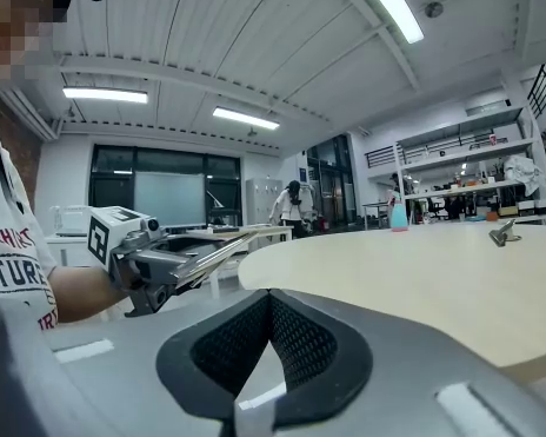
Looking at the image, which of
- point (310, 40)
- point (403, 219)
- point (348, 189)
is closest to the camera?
point (403, 219)

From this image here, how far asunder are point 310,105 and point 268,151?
1.941 meters

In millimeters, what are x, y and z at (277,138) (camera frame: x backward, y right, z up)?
(-4093, 106, 1973)

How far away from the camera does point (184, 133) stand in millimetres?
3468

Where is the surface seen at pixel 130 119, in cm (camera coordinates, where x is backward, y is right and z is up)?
(-255.2, -281.1, 184.3)

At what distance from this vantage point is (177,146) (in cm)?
363.2

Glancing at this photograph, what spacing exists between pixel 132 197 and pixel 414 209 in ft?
17.294

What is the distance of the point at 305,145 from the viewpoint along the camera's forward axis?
161.06 inches

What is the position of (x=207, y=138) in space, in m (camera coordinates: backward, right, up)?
(-3.779, -1.560, 1.871)

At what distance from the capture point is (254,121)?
2666 mm

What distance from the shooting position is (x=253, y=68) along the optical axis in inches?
73.40

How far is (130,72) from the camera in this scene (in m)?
1.341

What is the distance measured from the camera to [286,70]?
6.307 feet

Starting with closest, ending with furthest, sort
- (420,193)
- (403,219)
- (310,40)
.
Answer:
(403,219) < (310,40) < (420,193)

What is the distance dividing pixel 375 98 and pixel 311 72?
1.419 metres

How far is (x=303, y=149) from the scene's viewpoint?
418.0 centimetres

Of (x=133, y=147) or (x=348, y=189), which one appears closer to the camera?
(x=133, y=147)

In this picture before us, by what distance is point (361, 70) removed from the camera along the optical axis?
1.835 m

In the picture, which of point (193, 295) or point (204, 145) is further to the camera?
point (204, 145)

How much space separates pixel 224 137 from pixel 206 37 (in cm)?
273.8

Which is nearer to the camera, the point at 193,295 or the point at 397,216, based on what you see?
the point at 397,216

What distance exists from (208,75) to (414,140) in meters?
3.113

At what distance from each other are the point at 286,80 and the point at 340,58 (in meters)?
0.837
